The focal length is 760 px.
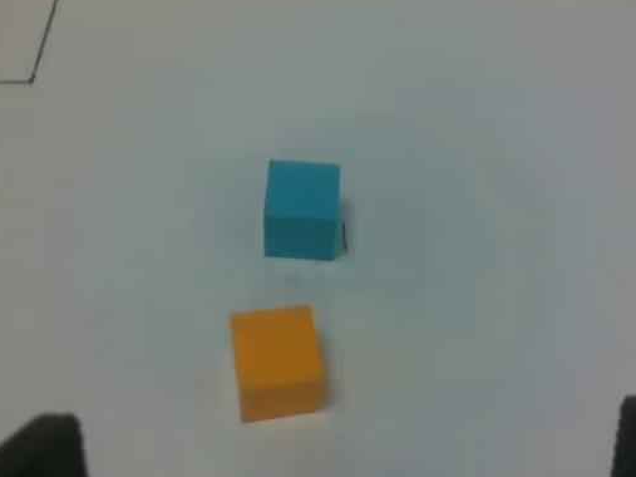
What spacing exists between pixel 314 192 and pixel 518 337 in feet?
0.454

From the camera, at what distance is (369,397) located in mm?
396

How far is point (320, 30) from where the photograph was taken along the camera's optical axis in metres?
0.566

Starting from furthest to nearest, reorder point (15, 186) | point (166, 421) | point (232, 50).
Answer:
point (232, 50), point (15, 186), point (166, 421)

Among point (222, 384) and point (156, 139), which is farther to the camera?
point (156, 139)

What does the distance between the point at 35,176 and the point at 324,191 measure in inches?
7.14

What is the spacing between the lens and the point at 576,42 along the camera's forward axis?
1.891 feet

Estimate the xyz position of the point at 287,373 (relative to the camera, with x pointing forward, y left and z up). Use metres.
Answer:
(0.359, 0.014, -0.064)

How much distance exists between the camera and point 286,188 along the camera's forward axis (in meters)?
0.422

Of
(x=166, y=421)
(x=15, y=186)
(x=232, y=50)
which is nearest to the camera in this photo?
(x=166, y=421)

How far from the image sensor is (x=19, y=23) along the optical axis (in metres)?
0.548

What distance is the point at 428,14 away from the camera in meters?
0.585

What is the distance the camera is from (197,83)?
525mm

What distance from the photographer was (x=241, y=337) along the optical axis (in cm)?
36.7

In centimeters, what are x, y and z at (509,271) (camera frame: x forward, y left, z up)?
(44.8, -11.2, -2.0)

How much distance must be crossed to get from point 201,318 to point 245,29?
9.53 inches

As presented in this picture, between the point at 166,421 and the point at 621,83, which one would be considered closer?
the point at 166,421

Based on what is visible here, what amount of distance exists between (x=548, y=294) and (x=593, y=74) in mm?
200

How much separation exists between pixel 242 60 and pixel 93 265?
191mm

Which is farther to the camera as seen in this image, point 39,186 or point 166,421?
point 39,186

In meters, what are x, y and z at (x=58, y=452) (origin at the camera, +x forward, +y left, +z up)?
(0.106, 0.036, -0.030)

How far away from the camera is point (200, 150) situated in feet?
1.604

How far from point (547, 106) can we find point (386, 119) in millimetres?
114
